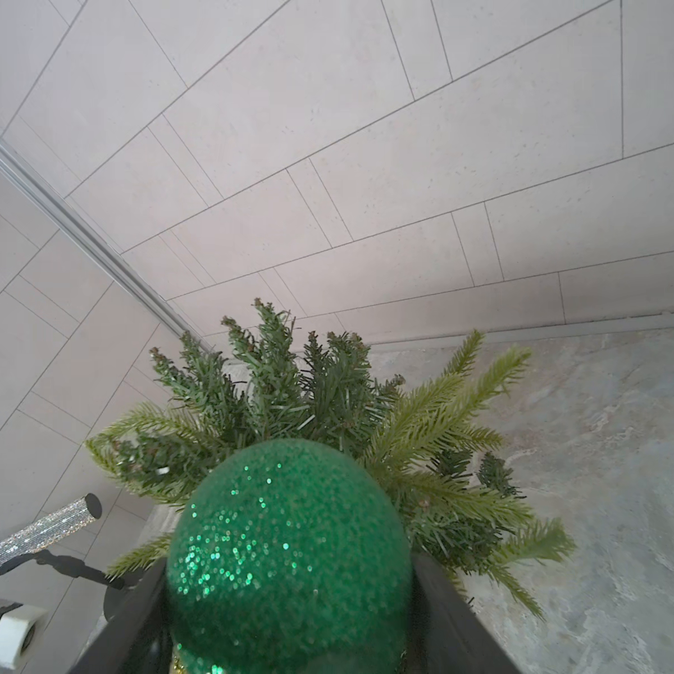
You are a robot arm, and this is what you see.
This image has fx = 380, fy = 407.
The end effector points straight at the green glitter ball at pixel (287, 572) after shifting 0.0 centimetres to the left and 2.4 centimetres up.
